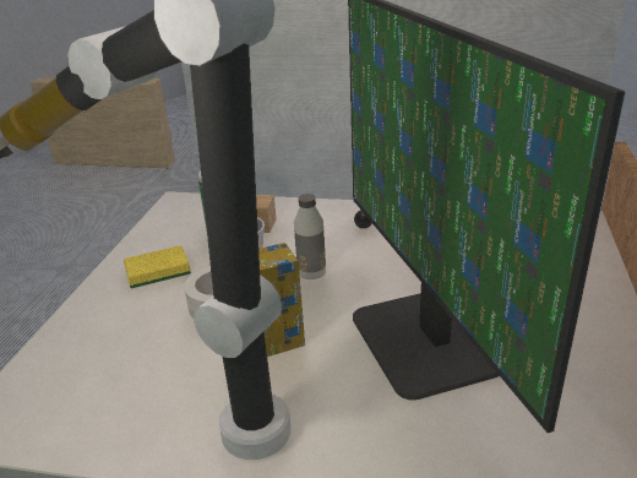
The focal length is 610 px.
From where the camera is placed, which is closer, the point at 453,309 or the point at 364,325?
the point at 453,309

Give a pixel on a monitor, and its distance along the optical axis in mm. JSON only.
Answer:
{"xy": [475, 201], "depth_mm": 697}

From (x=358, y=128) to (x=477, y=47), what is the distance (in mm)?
411

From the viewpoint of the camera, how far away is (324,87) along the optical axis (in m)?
1.50

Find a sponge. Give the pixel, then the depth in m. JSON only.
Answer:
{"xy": [156, 266], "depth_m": 1.134}

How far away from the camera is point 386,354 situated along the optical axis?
914mm

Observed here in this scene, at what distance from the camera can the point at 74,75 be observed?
2.430ft

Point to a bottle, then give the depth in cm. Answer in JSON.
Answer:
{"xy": [309, 239], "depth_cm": 107.3}

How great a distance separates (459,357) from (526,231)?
0.34 metres

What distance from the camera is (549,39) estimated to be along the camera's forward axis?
1347 mm

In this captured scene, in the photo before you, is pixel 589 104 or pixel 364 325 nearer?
pixel 589 104

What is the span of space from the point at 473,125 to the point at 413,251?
0.909 feet

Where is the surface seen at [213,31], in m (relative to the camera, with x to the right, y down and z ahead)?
(-0.083, -0.165, 0.491)

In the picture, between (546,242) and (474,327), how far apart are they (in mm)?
212

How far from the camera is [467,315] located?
0.77 metres

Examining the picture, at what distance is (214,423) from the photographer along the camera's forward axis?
2.716 ft

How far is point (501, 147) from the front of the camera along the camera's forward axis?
62.5 cm

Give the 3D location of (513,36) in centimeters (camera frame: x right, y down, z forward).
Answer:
(43.3, -44.9, 135.8)

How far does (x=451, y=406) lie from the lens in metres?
0.83

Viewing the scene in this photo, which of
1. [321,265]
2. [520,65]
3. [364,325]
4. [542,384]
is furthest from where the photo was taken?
[321,265]
